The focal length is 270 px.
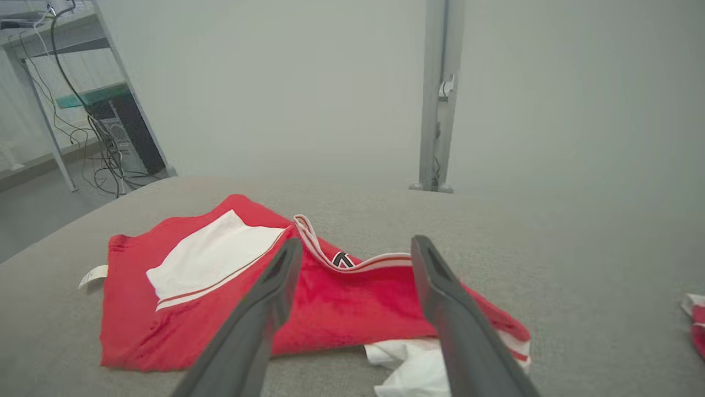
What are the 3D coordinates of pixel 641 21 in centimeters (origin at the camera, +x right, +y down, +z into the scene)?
(48.5, -33.3, 41.7)

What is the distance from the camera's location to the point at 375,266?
0.754 ft

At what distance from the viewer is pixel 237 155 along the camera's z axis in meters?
0.896

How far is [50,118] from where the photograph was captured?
5.187 ft

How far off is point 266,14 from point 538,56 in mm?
597

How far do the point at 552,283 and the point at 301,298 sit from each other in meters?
0.238

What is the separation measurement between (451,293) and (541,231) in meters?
0.317

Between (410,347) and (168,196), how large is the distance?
51.8 centimetres

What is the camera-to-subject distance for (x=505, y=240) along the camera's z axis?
315 mm

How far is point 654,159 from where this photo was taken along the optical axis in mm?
509

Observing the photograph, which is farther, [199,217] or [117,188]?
[117,188]

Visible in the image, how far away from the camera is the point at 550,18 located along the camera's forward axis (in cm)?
46.4

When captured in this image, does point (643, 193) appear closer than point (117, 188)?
Yes

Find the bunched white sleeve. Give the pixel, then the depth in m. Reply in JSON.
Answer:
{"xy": [413, 358], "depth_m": 0.173}

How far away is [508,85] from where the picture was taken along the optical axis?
543 mm

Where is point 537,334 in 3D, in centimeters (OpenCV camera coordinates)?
(14.9, 9.2, 21.4)

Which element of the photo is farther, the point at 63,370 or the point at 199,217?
the point at 199,217

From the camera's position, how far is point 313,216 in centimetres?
38.4
